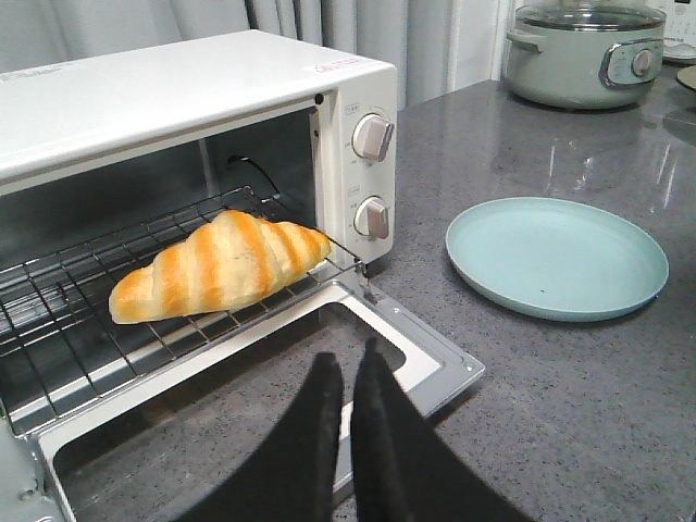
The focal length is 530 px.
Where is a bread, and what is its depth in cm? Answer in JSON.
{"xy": [240, 258], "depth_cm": 35.3}
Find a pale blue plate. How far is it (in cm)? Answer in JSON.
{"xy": [557, 260], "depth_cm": 53.0}
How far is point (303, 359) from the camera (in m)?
0.429
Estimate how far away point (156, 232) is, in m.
0.513
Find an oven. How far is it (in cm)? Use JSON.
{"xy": [128, 147], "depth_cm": 30.7}
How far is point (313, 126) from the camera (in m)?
0.412
